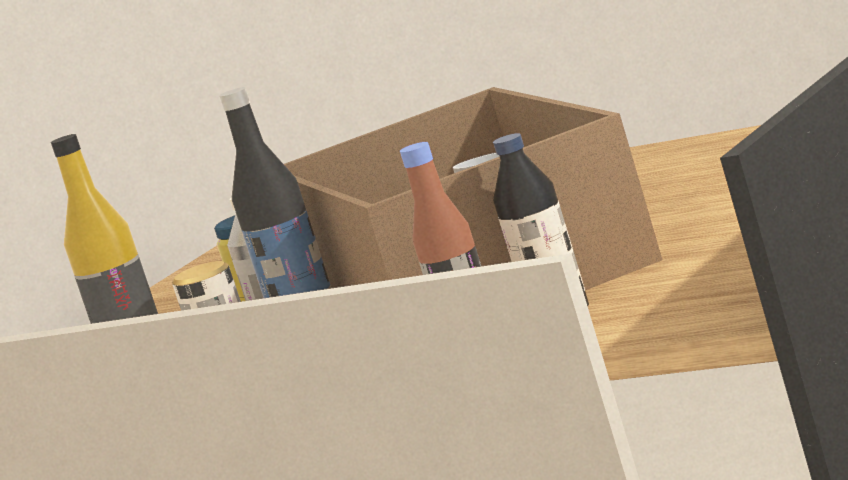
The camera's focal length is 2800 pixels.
Where along the depth axis is the bottle at column 271, row 209, counting from the camera?
3.08 metres.
Who is nearer to the camera, point column 686, row 401 or point column 129, row 312?
Point column 129, row 312.
Point column 111, row 388 is how far from the camera?
2.61 metres.
please estimate depth for point column 353, row 260
3.07 metres.
